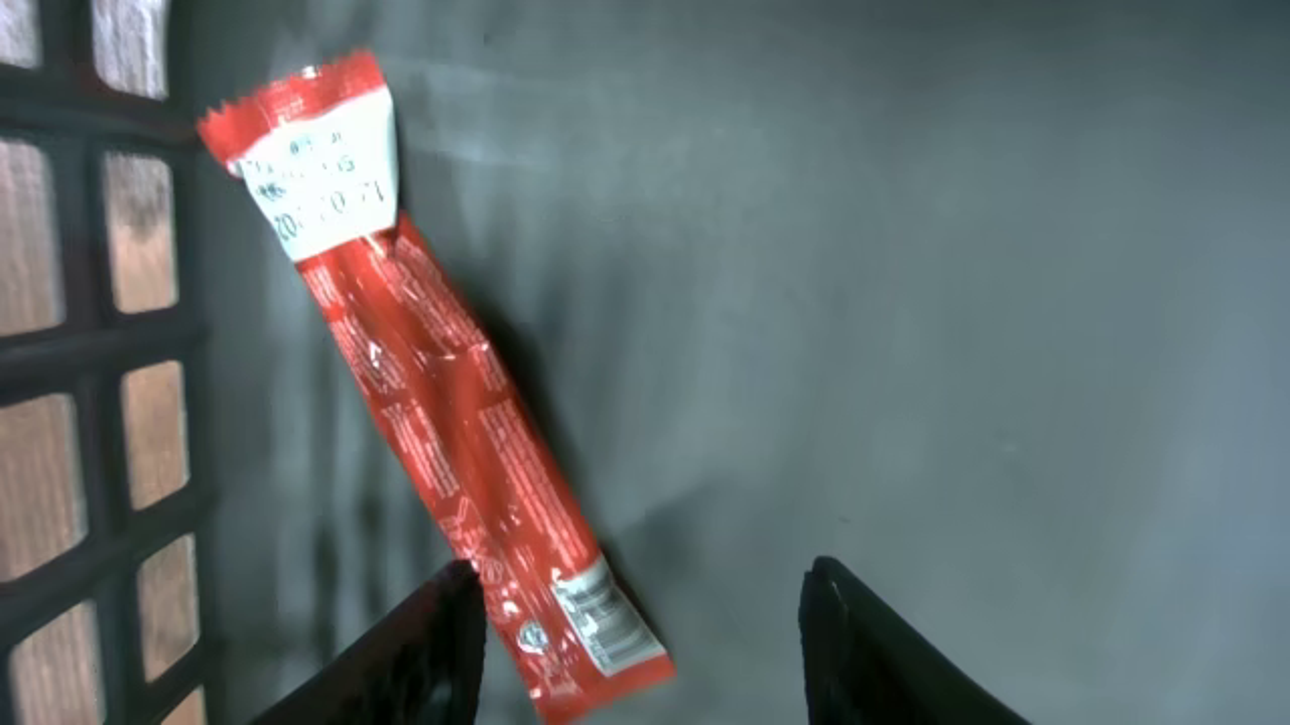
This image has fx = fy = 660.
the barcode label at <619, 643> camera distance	14.7 cm
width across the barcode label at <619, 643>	1.3 cm
